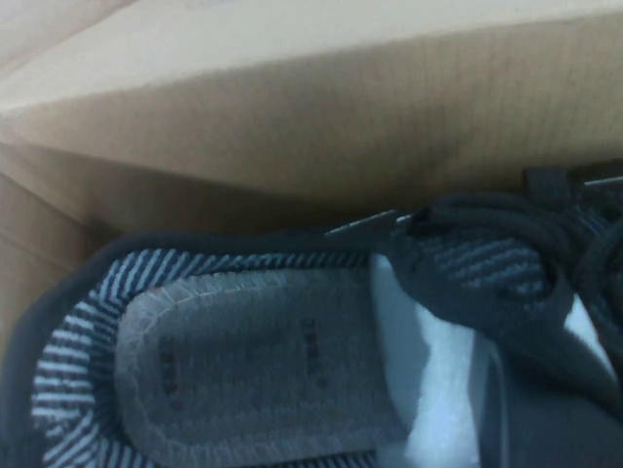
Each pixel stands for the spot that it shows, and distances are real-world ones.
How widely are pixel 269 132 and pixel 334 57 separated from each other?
0.116 ft

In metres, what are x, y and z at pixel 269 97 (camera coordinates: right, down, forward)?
(-0.010, -0.042, 0.171)

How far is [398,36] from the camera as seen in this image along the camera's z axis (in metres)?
0.151

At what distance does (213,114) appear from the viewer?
0.179m

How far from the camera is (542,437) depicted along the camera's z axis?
74 mm

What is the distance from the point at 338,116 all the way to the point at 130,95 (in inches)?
2.47

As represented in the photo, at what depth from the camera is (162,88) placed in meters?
0.173

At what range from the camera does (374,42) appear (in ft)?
0.503

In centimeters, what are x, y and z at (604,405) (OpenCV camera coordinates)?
(4.4, 2.4, 8.6)

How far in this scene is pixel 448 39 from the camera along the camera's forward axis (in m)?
0.149

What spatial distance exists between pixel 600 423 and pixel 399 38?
10.7cm

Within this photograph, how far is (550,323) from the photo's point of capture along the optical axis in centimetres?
10.8

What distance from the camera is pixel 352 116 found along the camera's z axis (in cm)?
17.4

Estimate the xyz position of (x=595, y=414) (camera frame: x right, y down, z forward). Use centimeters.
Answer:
(3.9, 2.3, 7.9)

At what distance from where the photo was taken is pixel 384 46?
15.3 centimetres
